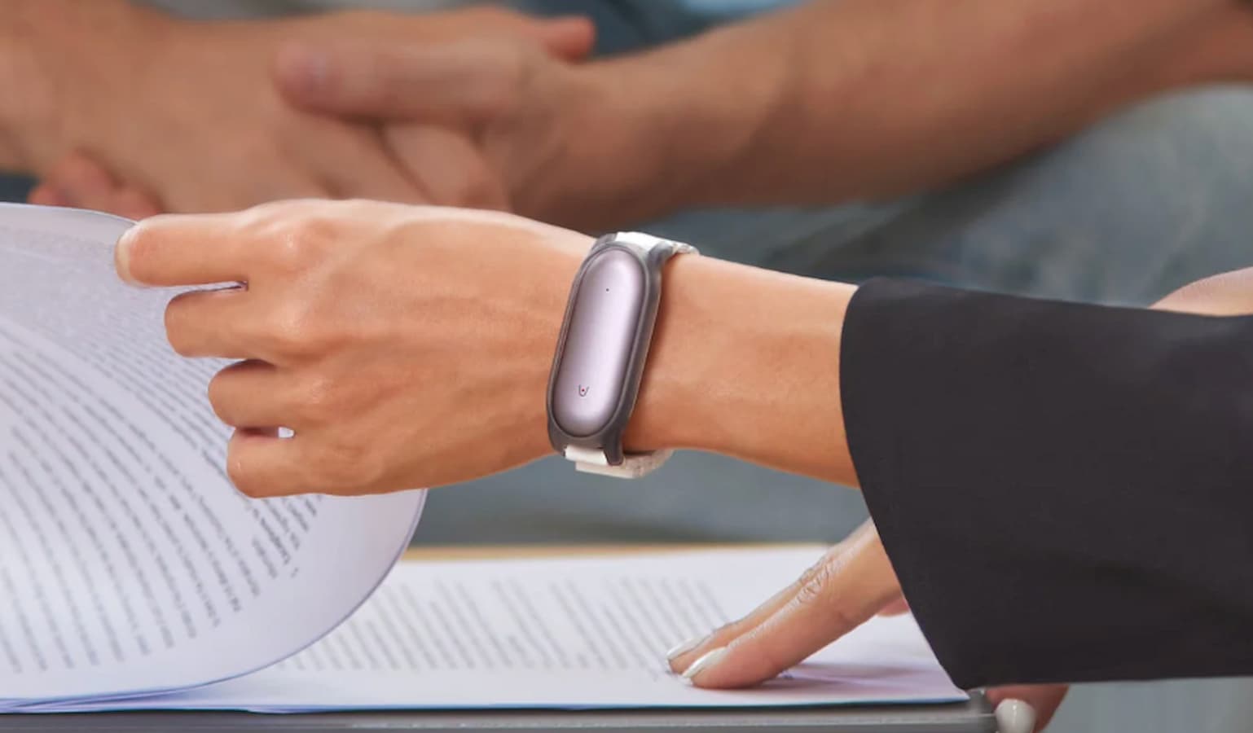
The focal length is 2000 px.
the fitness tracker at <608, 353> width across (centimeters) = 2.2
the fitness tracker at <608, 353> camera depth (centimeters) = 48.5
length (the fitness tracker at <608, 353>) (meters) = 0.059
